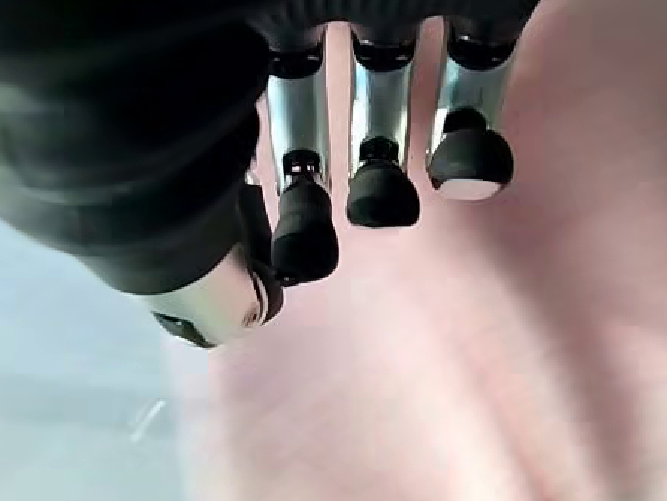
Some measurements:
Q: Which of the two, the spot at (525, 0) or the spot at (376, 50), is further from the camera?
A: spot at (376, 50)
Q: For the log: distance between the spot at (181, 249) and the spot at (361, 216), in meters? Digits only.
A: 0.078
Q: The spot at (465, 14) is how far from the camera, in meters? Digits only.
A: 0.096
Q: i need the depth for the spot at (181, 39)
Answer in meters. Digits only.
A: 0.049
